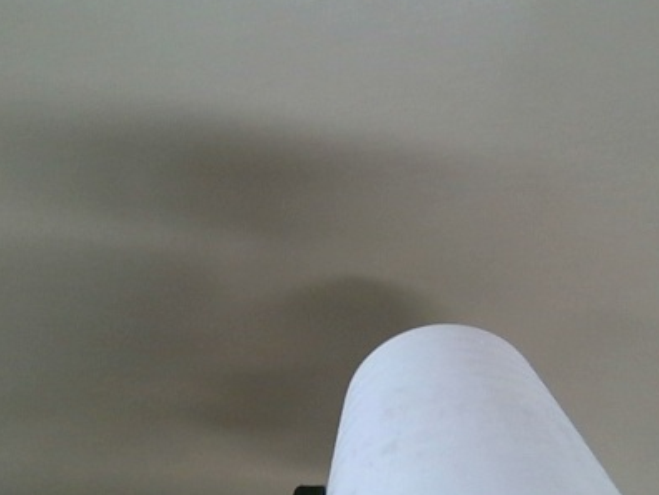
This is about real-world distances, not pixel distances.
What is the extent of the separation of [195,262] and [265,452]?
0.093 meters

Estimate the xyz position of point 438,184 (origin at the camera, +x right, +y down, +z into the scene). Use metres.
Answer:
(0.043, -0.024, 0.250)

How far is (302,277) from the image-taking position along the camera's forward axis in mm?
259

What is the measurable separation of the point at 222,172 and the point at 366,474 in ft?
0.442

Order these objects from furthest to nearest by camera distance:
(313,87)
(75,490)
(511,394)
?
(75,490) > (313,87) > (511,394)

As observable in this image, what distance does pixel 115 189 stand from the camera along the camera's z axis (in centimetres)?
24.2

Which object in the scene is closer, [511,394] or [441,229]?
[511,394]

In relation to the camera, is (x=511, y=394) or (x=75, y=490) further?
(x=75, y=490)

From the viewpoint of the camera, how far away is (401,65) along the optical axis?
0.235 meters

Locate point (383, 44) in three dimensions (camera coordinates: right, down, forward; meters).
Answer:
(0.020, -0.072, 0.232)

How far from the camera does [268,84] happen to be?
234mm

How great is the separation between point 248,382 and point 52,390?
0.260ft

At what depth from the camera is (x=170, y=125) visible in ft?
0.775

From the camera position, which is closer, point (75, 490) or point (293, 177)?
point (293, 177)

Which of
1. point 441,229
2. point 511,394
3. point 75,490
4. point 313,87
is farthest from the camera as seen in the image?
point 75,490

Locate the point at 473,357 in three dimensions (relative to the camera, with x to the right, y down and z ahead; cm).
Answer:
(4.3, 3.3, 18.8)

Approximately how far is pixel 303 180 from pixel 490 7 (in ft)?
0.300

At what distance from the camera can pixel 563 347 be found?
27.9cm

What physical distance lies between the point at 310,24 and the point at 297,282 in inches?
3.80

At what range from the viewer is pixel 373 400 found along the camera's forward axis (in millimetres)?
180

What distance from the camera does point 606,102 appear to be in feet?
0.803

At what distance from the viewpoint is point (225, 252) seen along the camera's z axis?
0.830 feet

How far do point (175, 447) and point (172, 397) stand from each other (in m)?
0.025
